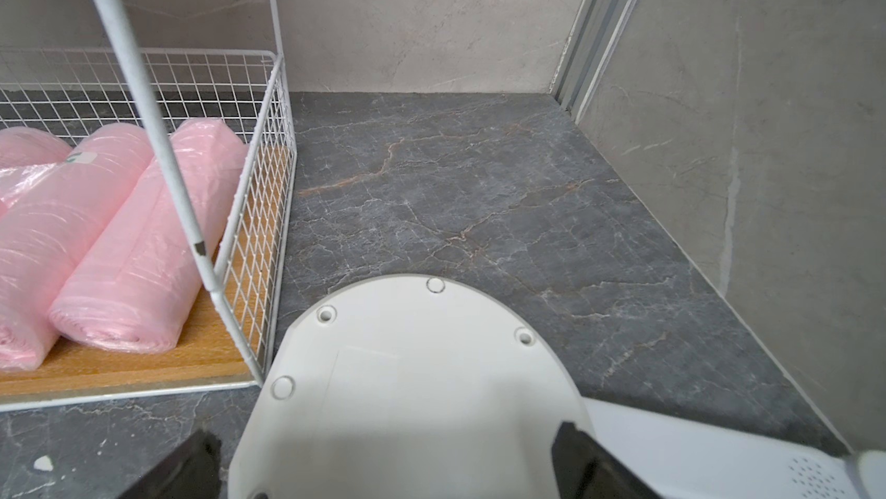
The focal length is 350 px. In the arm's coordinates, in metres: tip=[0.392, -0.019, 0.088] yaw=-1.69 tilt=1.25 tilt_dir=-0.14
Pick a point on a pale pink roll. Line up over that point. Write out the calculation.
Pale pink roll: pixel (123, 304)
Going straight down, the gripper lands at: (391, 472)
Error right in the picture ~ -0.118 m
Error up in the picture ~ 0.058 m
Picture right, in the arm's axes = (cos(yaw), sin(yaw)) = (cos(-1.69), sin(-1.69)) = (-0.119, -0.993)
Picture up, in the arm's axes = (-sin(yaw), cos(yaw)) = (0.993, -0.119)
Move = error right * picture right + error up * picture up = -0.118 * (-0.119, -0.993) + 0.058 * (0.993, -0.119) = (0.072, 0.110) m
Goal = tip + move = (0.392, -0.019) + (0.072, 0.110) = (0.464, 0.091) m
Length of the move = sqrt(0.072**2 + 0.110**2) = 0.131 m
Lined up before moving (within 0.02 m)? 0.131 >= 0.02, so no
